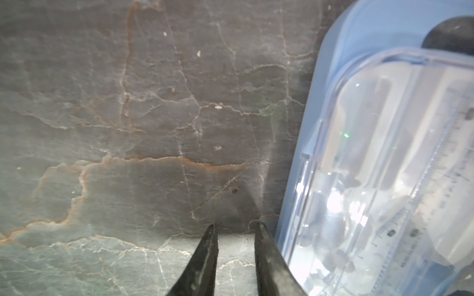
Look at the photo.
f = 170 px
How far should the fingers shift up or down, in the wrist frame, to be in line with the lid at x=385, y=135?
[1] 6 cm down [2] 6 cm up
[2] 6 cm up

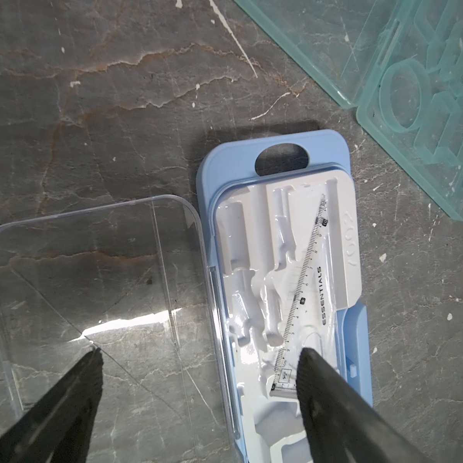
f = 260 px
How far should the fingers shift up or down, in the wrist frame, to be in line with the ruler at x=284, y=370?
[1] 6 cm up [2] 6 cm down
[2] 6 cm down

